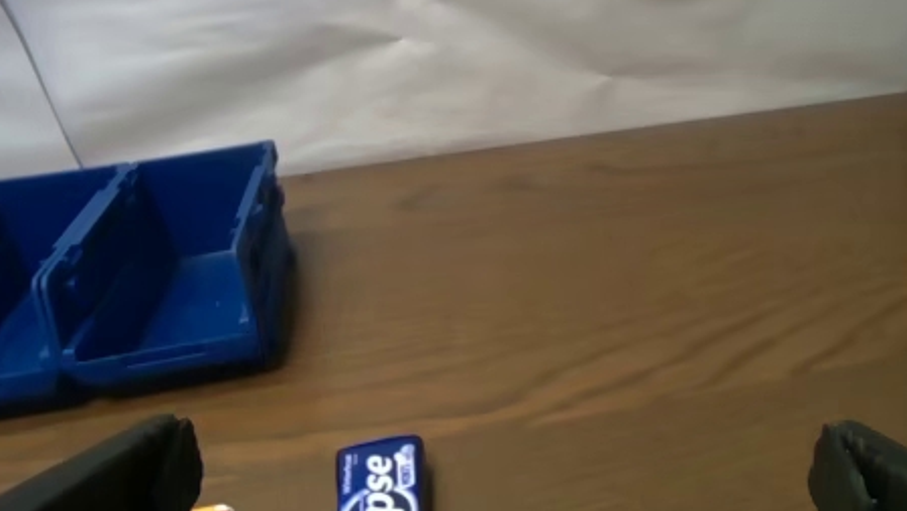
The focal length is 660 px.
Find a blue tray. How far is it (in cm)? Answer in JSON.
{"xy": [172, 303], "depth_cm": 43.9}
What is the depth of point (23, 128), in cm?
54.2
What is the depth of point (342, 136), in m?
0.59
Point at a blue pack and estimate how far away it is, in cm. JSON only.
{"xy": [380, 505], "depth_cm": 26.8}
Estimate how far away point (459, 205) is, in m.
0.54
